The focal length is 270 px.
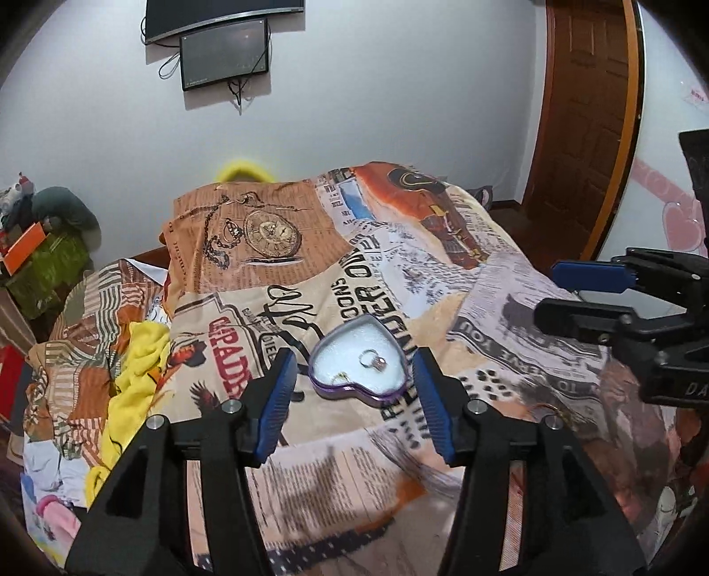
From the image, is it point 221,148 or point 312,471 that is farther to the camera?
point 221,148

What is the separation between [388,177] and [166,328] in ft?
2.175

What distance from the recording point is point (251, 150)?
114.1 cm

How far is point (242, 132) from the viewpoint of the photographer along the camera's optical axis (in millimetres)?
1068

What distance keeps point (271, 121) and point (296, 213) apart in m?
0.801

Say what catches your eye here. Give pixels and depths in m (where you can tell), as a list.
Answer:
- bed (509, 283): 0.374 m
- gold ring (338, 377)
- heart-shaped box (359, 370): 0.266 m

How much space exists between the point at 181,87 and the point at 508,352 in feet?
4.806

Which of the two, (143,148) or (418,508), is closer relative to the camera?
(418,508)

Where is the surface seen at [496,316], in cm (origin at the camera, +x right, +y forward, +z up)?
(18.0, 31.4, -3.9)

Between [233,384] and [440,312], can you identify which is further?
[440,312]

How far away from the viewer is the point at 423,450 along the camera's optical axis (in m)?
0.191

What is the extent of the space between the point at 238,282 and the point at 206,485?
18.00 inches

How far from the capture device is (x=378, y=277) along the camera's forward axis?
0.408m

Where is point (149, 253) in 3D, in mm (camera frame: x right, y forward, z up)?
(-652, 678, 103)

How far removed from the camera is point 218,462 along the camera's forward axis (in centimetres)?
5.2

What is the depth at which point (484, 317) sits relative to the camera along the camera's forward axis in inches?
11.95

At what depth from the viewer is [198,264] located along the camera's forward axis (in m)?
0.444

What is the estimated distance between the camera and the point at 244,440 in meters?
0.065
